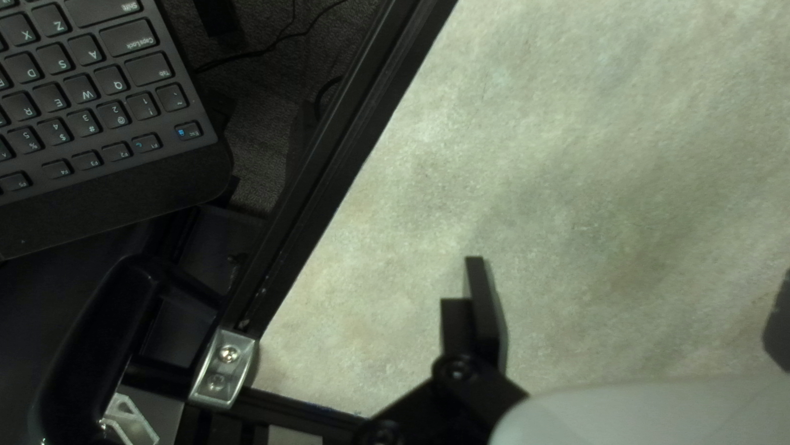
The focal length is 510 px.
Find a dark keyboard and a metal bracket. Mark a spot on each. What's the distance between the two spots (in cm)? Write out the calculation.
Dark keyboard: at (80, 101), depth ≈ 31.6 cm
Metal bracket: at (221, 371), depth ≈ 23.9 cm
Difference across the image ≈ 19.0 cm
Depth difference = 31.6 - 23.9 = 7.7 cm
Distance = √(difference across the image² + depth difference²) = √(19.0² + 7.7²) = 20.5 cm
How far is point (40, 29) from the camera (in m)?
0.294
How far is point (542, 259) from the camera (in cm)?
24.8
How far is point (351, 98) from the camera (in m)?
0.192
